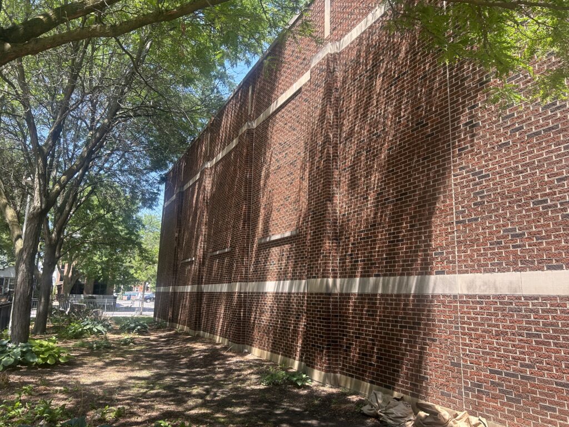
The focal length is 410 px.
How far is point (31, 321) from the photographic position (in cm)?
2245

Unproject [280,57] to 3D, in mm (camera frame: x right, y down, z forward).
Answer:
(-130, -4867, 12766)

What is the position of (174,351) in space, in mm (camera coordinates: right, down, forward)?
(-3763, 4715, 14016)

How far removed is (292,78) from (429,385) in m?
8.82

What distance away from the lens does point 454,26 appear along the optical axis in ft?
19.9

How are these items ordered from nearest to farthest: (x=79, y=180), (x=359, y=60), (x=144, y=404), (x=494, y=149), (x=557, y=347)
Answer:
1. (x=557, y=347)
2. (x=494, y=149)
3. (x=144, y=404)
4. (x=359, y=60)
5. (x=79, y=180)

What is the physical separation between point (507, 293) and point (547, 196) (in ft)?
4.42

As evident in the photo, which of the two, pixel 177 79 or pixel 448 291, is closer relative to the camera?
pixel 448 291

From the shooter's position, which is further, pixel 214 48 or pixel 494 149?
pixel 214 48

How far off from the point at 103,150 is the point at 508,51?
53.6 feet

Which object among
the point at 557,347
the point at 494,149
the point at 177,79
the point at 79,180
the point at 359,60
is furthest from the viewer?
the point at 79,180

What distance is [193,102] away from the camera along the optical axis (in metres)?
13.3

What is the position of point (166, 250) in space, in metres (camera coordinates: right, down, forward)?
(-7.46, 2.34, 25.84)

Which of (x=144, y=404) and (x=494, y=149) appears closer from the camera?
(x=494, y=149)

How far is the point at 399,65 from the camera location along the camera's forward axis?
25.5ft

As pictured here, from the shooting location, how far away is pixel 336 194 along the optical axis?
8.99m

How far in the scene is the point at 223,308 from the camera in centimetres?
1473

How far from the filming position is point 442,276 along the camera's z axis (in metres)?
6.31

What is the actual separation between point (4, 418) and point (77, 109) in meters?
10.00

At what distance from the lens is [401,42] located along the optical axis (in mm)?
7781

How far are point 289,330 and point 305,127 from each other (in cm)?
516

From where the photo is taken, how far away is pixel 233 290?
13914 mm

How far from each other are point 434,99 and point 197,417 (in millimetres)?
6497
